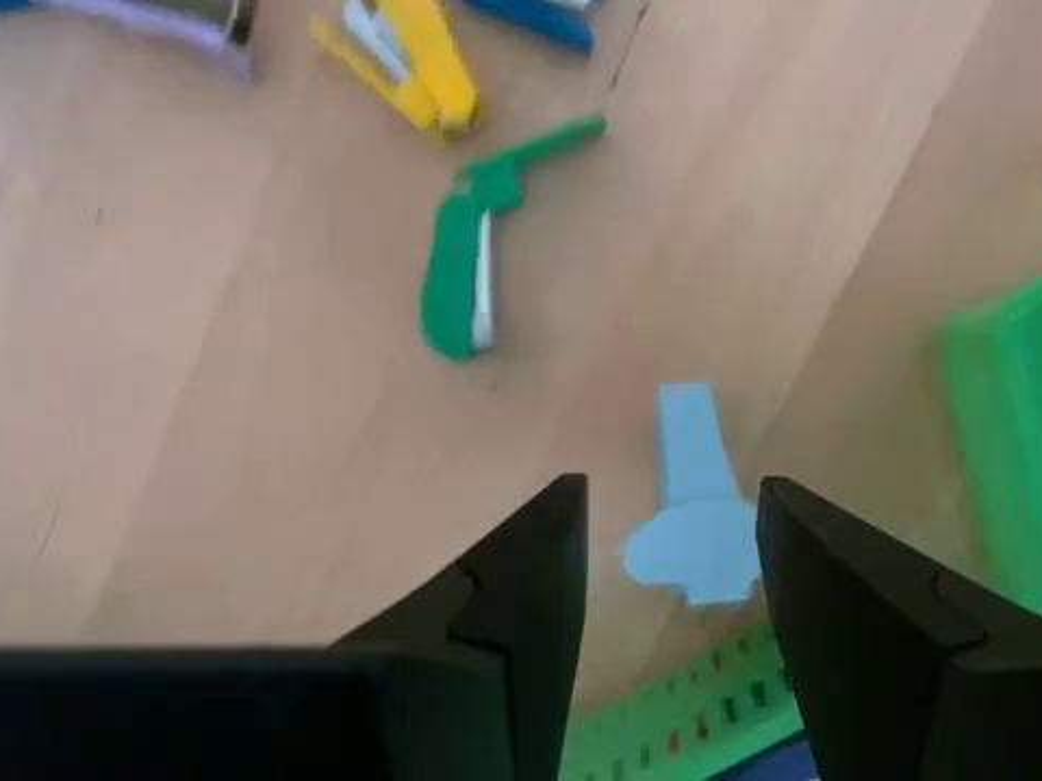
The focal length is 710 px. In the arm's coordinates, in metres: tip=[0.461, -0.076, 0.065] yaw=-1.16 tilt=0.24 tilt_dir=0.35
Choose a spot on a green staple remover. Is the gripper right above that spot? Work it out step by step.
Green staple remover: at (467, 250)
Where the gripper would land: (652, 427)
Offset right in the picture ≈ -0.044 m
Offset up in the picture ≈ 0.044 m
Picture right, in the arm's axes = (cos(yaw), sin(yaw)) = (cos(-1.16), sin(-1.16)) = (0.399, -0.917)
Picture up, in the arm's axes = (-sin(yaw), cos(yaw)) = (0.917, 0.399)
Move = offset right * picture right + offset up * picture up = -0.044 * (0.399, -0.917) + 0.044 * (0.917, 0.399) = (0.023, 0.058) m
Target = tip + move = (0.461, -0.076) + (0.023, 0.058) = (0.484, -0.018) m
Length of the move = sqrt(0.023^2 + 0.058^2) = 0.062 m
Lined up (within 0.02 m)? 0.062 >= 0.02, so no
